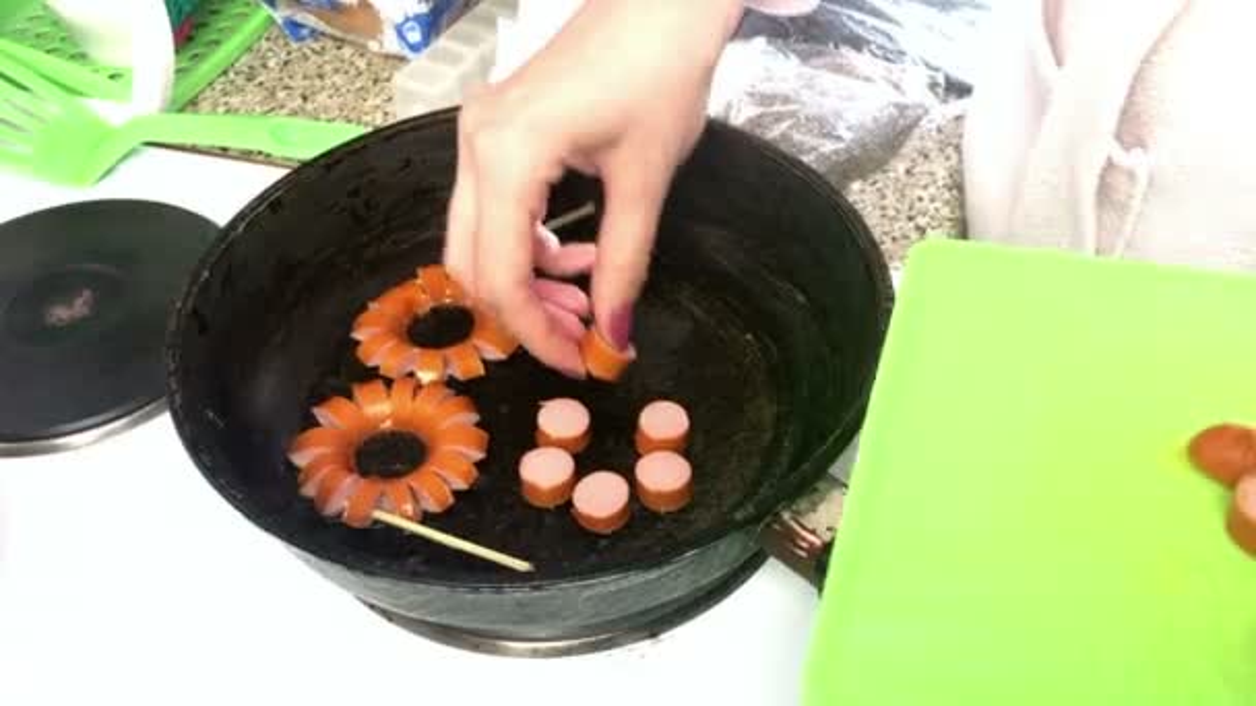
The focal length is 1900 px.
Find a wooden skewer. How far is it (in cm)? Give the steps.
Pixel: (451, 541)
Opposite edges: (372, 512), (534, 570)
Size in the image = √((534 − 372)² + (570 − 512)²) = 172 px
True size ≈ 6.2 cm
Depth = focal length × true size / size in the image = 1900 × 6.2 / 172 = 68.5 cm
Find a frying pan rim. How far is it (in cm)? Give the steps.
Pixel: (593, 576)
Opposite edges: (166, 366), (872, 378)
Size in the image = √((872 − 166)² + (378 − 366)²) = 706 px
True size ≈ 23.2 cm
Depth = focal length × true size / size in the image = 1900 × 23.2 / 706 = 62.4 cm
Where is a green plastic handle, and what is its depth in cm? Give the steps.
Pixel: (244, 133)
Opposite edges: (122, 126), (364, 133)
Size in the image = √((364 − 122)² + (133 − 126)²) = 242 px
True size ≈ 11.1 cm
Depth = focal length × true size / size in the image = 1900 × 11.1 / 242 = 87.1 cm
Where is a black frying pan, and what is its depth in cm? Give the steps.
Pixel: (697, 339)
Opposite edges: (170, 382), (870, 370)
Size in the image = √((870 − 170)² + (382 − 370)²) = 700 px
True size ≈ 27.6 cm
Depth = focal length × true size / size in the image = 1900 × 27.6 / 700 = 74.9 cm
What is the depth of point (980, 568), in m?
0.52
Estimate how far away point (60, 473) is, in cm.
75.0
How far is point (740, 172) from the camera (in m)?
0.75
